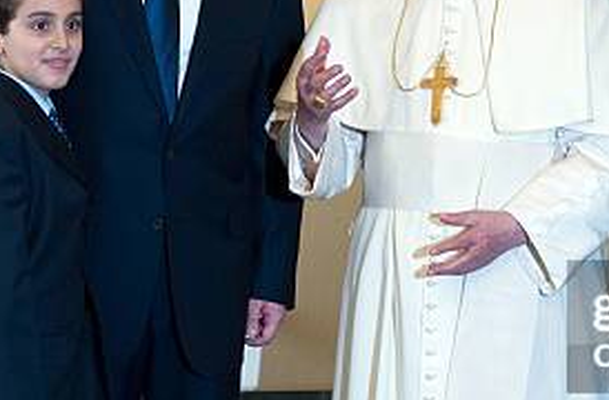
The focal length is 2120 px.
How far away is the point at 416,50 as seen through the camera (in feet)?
14.4

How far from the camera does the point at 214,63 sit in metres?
4.44

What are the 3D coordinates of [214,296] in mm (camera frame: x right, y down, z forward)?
(-186, 200, 4430)

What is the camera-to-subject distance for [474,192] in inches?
169

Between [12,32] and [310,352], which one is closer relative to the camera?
[12,32]

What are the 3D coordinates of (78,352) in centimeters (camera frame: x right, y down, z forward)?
(-44, 30, 418)

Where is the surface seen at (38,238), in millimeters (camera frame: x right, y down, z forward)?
(-504, 74, 4082)

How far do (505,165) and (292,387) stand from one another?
2.59 m

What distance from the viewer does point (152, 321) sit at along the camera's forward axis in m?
4.41

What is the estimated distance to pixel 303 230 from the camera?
6856mm

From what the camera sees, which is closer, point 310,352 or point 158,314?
point 158,314

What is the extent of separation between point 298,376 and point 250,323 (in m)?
2.17

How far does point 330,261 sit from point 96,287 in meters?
2.57

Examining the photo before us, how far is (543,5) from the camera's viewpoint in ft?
14.3

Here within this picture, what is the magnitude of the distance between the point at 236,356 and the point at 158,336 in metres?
0.18

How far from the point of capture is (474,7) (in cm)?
438

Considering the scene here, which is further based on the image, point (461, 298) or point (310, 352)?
point (310, 352)

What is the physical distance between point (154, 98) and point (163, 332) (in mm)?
482

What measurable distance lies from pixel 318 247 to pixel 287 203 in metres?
2.24

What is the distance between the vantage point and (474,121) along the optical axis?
4313 mm

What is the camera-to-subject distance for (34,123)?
412cm
